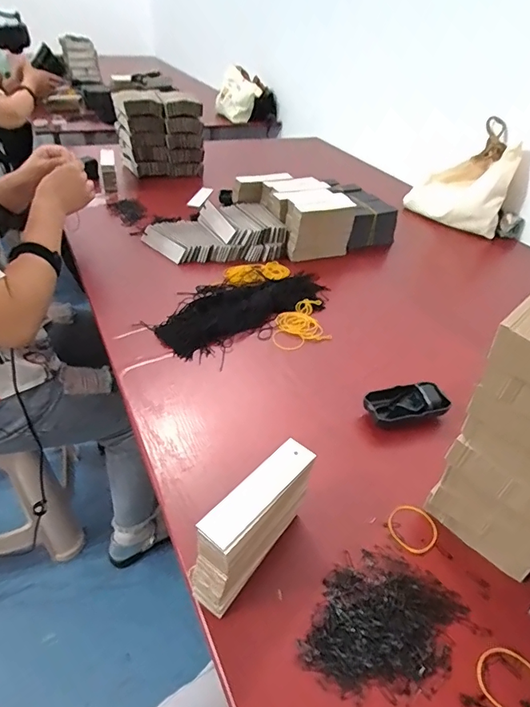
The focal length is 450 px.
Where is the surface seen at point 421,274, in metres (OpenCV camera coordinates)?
(0.399, -0.202, 1.149)

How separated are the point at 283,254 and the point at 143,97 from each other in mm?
598

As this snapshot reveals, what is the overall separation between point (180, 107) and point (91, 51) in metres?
1.585

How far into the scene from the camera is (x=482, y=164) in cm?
107.1

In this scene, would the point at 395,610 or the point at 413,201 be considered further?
the point at 413,201

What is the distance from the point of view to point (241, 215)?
917 millimetres

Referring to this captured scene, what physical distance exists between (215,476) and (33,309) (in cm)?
44.4

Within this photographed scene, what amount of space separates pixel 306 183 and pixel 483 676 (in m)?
0.843

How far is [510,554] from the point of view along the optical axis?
42.2 cm

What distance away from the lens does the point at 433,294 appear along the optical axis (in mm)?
1048

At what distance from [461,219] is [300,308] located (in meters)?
0.564

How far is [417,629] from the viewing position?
0.386 metres

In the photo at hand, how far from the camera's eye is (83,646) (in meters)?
1.013

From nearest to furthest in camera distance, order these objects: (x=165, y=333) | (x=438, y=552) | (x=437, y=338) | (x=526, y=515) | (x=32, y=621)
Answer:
(x=526, y=515)
(x=438, y=552)
(x=165, y=333)
(x=437, y=338)
(x=32, y=621)

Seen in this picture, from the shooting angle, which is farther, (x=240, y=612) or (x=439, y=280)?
(x=439, y=280)

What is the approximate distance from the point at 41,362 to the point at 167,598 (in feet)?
2.085

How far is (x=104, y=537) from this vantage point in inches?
47.16

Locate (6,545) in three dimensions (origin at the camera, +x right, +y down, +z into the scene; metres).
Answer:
(-0.603, 0.447, 1.050)

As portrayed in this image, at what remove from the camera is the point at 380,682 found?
357 millimetres

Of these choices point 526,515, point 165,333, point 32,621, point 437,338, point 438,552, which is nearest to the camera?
point 526,515

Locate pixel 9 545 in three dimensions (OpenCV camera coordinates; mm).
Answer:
(-598, 449, 1052)

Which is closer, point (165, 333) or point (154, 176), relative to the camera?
point (165, 333)

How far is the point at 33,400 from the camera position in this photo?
2.770 feet
